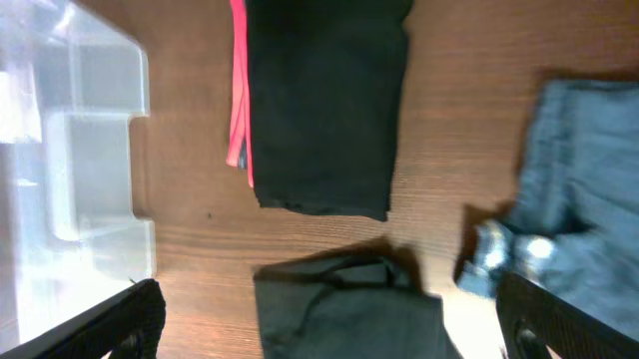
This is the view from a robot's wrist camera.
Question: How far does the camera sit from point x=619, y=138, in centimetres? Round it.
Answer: About 26 centimetres.

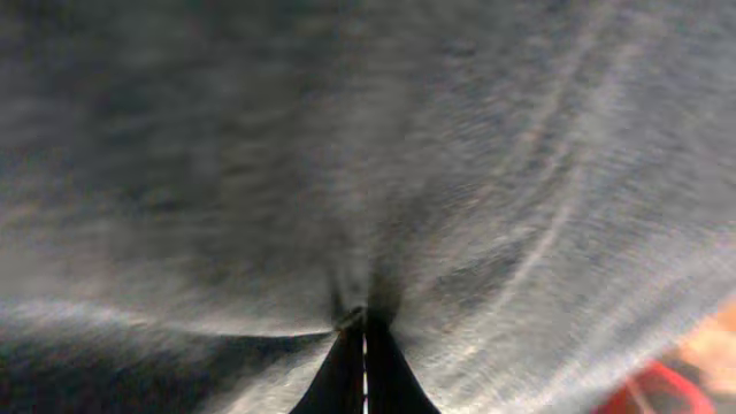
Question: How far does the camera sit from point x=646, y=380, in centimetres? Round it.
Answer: About 23 centimetres.

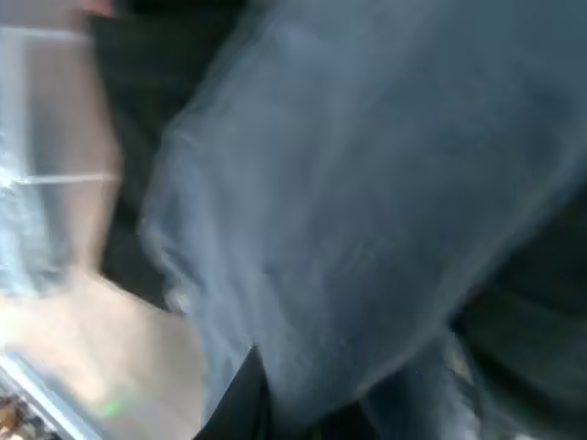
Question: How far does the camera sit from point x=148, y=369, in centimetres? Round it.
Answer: About 38 centimetres.

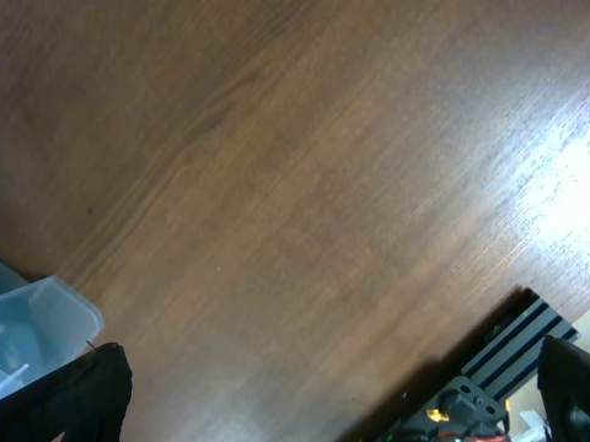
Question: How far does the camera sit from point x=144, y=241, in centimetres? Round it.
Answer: About 39 centimetres.

